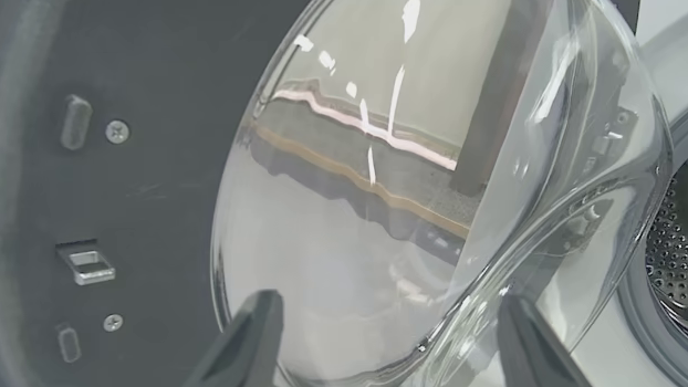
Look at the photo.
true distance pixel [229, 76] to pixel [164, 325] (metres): 0.10
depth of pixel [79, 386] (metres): 0.20
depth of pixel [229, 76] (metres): 0.20
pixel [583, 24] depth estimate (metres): 0.24
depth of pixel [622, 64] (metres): 0.25
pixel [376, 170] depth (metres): 0.22
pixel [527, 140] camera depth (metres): 0.23
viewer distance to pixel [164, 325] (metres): 0.22
